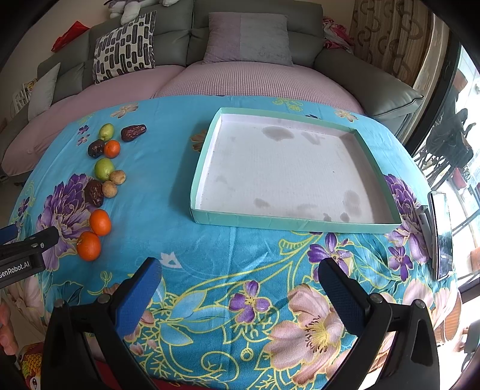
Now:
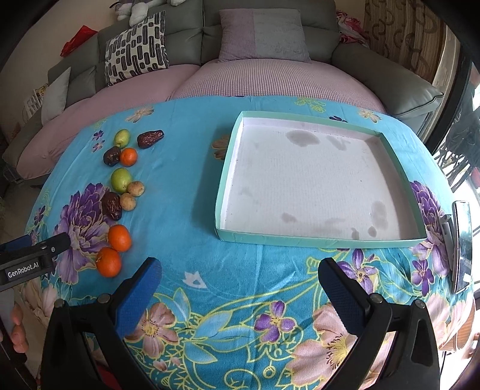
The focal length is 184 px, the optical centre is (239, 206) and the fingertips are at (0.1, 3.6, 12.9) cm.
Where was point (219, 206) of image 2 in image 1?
[195, 191]
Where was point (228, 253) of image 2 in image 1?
[203, 235]
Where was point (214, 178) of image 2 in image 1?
[191, 168]
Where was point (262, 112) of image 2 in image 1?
[240, 109]
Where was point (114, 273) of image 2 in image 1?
[94, 256]
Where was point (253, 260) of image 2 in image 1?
[226, 241]
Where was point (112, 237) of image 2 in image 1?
[93, 221]
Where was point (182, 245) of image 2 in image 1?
[159, 228]
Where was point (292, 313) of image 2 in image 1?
[267, 293]
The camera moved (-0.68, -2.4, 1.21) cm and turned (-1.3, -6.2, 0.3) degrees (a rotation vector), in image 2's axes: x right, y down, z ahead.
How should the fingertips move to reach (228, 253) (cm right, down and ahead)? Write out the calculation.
Same point in image 1: (203, 235)
Lens distortion: small
Without the rotation = (203, 235) rotated by (1.3, 6.2, -0.3) degrees = (224, 230)
Disparity in y = 230 − 253 = -23 px
Pixels from centre = 230 − 206 = 24 px
Depth = (focal length × move down − pixels from centre × move ahead) ÷ disparity = (184 × (-2.4) − 24 × 1.21) ÷ (-23) = (-441.6 − 29.04) ÷ (-23) = -470.64 ÷ (-23) = 20.5 cm
Right of the camera ≈ -1.2 cm
Down from the camera ≈ 5.4 cm
Offset = (right, down, depth) − fingertips = (-1.2, 5.4, 20.5) − (0.1, 3.6, 12.9) = (-1.3, 1.8, 7.6) cm
If I closed now, would that point be between the fingertips? no
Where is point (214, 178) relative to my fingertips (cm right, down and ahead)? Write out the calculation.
Same point in image 1: (191, 168)
Lens distortion: too large to triangulate
Estimated depth ≈ 25.9 cm
Right of the camera = (x − centre x) × depth ÷ focal length = (214 − 239) × 25.9 ÷ 184 = -3.5 cm
Down from the camera = (y − centre y) × depth ÷ focal length = (178 − 206) × 25.9 ÷ 184 = -3.9 cm
Offset = (right, down, depth) − fingertips = (-3.5, -3.9, 25.9) − (0.1, 3.6, 12.9) = (-3.6, -7.5, 13.0) cm
If I closed now, would that point be between the fingertips? no
